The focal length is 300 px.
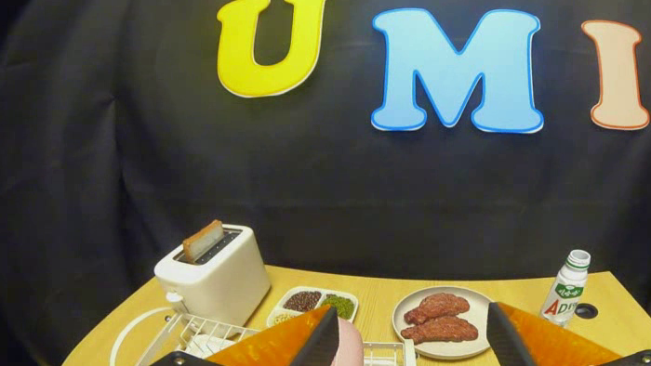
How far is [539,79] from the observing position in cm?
46.1

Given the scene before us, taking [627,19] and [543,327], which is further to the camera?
[627,19]

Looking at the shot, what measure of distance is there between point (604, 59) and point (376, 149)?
0.559m

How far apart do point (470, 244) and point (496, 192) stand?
14.8 cm

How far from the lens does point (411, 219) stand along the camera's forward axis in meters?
0.629

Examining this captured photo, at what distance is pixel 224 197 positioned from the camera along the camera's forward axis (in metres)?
0.757

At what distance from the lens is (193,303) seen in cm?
44.3

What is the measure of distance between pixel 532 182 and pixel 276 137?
56.5 cm

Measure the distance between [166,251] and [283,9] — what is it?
85.5cm

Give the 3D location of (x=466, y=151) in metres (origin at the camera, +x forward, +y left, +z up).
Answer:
(0.555, -0.276, 0.073)

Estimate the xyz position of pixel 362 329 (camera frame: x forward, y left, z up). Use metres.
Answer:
(0.491, -0.049, -0.302)

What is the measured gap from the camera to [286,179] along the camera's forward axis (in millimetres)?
693

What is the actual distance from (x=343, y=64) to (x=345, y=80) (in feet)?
0.130

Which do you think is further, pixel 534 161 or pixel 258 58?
pixel 258 58

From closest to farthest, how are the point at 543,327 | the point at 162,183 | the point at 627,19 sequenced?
the point at 543,327
the point at 627,19
the point at 162,183

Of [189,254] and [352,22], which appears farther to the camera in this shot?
[352,22]

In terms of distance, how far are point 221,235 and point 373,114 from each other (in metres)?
0.412

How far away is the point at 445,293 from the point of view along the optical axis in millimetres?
534

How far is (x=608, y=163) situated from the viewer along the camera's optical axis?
442 millimetres

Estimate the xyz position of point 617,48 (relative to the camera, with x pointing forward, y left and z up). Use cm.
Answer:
(36.3, -59.1, 35.8)

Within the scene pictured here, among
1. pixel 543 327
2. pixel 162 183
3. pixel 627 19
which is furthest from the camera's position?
pixel 162 183

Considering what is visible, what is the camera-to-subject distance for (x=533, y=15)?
42.6cm

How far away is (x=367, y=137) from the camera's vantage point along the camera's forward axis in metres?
0.614
